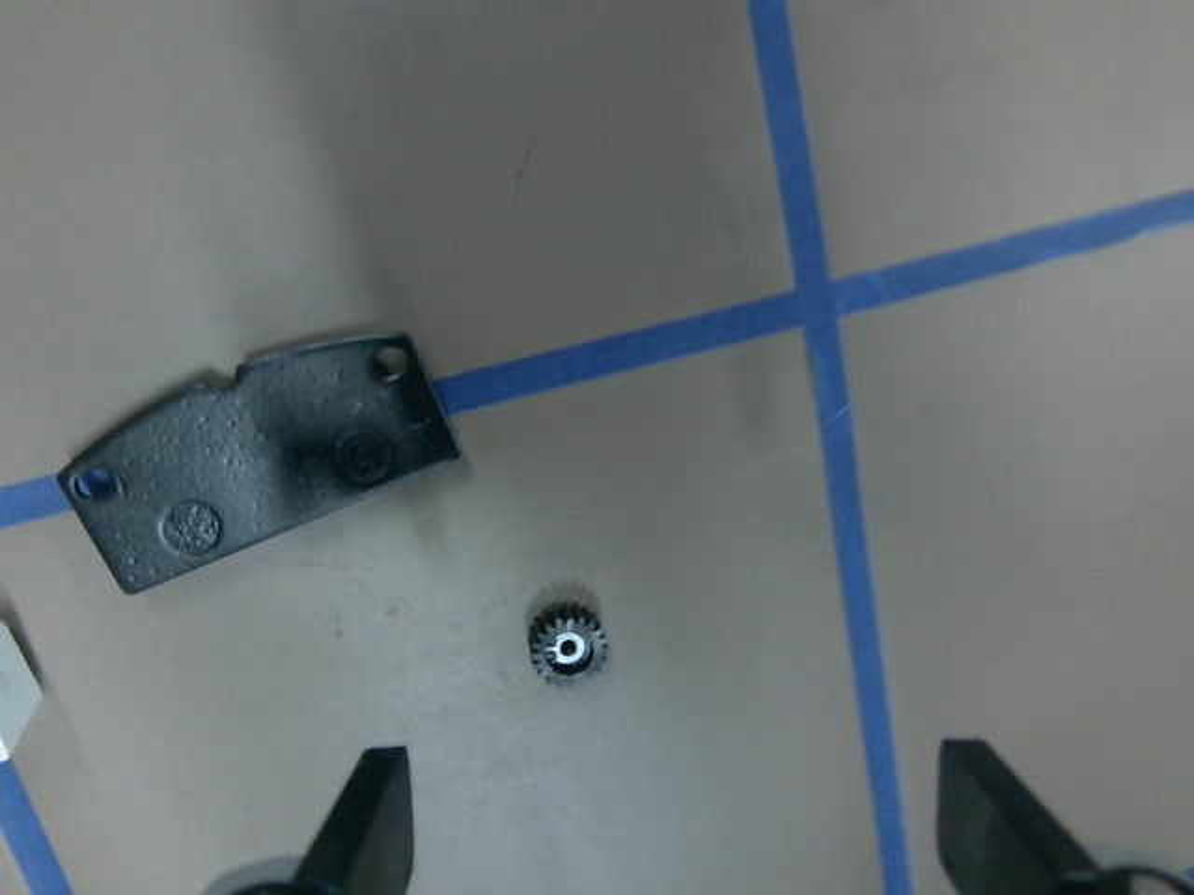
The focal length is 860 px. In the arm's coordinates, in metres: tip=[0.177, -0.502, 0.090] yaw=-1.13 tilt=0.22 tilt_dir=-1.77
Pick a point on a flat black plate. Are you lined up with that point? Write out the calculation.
Flat black plate: at (263, 457)
Where the gripper would land: (587, 573)
Error right in the image ≈ -0.083 m
Error up in the image ≈ 0.042 m
Image right, in the arm's axes = (cos(yaw), sin(yaw)) = (cos(-1.13), sin(-1.13)) = (0.427, -0.904)
Image up, in the arm's axes = (-sin(yaw), cos(yaw)) = (0.904, 0.427)
Move = error right × image right + error up × image up = -0.083 × (0.427, -0.904) + 0.042 × (0.904, 0.427) = (0.003, 0.093) m
Goal = tip + move = (0.177, -0.502) + (0.003, 0.093) = (0.180, -0.409) m
Distance to move = √(0.003² + 0.093²) = 0.093 m
Lined up (within 0.02 m)? 0.093 ≥ 0.02, so no
